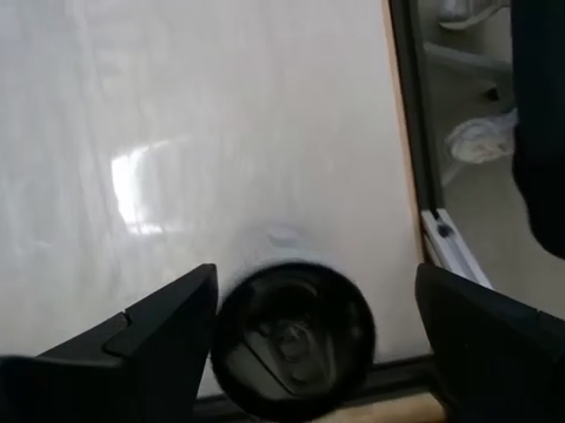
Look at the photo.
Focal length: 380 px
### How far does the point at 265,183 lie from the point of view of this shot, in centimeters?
Approx. 26 centimeters

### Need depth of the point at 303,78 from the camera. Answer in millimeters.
Approx. 262 millimeters

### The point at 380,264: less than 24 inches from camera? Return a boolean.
True

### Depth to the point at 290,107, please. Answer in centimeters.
Approx. 26 centimeters

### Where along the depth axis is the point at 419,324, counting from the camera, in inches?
Approx. 11 inches

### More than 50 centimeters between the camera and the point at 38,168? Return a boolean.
False

